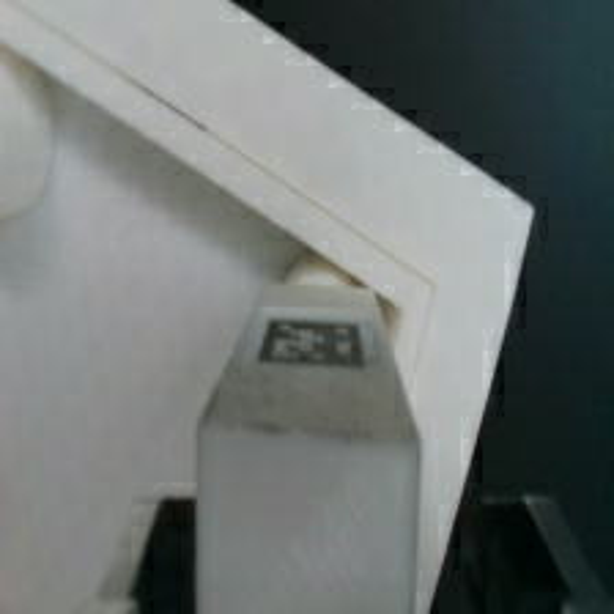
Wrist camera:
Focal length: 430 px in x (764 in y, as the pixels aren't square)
The depth of point x=566, y=502 is 152 millimetres.
The depth of point x=549, y=143 is 141 millimetres.
The depth of point x=39, y=513 is 163 millimetres.
The depth of point x=17, y=313 is 155 millimetres.
The depth of point x=256, y=338 is 84 millimetres.
